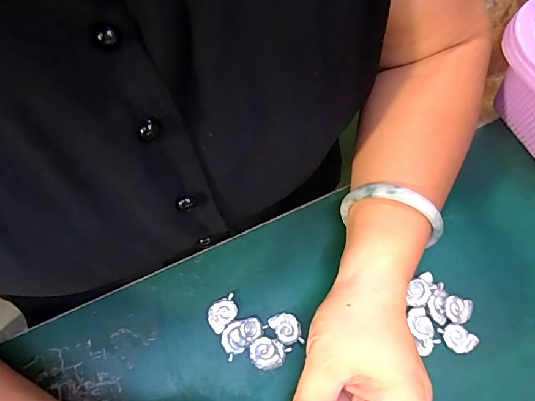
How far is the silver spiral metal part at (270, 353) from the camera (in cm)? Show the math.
Opposite edges: (249, 351), (286, 351)
Physical size ~ 2.6 cm
Size in pixels = 286 - 249 = 37 px
Focal length ~ 400 px
Depth = focal length * physical size / size in pixels = 400 * 2.6 / 37 = 28.1 cm
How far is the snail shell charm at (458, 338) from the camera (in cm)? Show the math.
Opposite edges: (437, 328), (469, 352)
Physical size ~ 2.9 cm
Size in pixels = sqrt((469 - 437)**2 + (352 - 328)**2) = 40 px
Depth = focal length * physical size / size in pixels = 400 * 2.9 / 40 = 29.0 cm
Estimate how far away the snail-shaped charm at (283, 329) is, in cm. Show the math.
Opposite edges: (269, 327), (301, 327)
Physical size ~ 2.3 cm
Size in pixels = 301 - 269 = 32 px
Depth = focal length * physical size / size in pixels = 400 * 2.3 / 32 = 28.7 cm
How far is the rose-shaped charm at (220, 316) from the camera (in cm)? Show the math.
Opposite edges: (234, 294), (207, 320)
Physical size ~ 2.7 cm
Size in pixels = sqrt((234 - 207)**2 + (320 - 294)**2) = 37 px
Depth = focal length * physical size / size in pixels = 400 * 2.7 / 37 = 29.2 cm
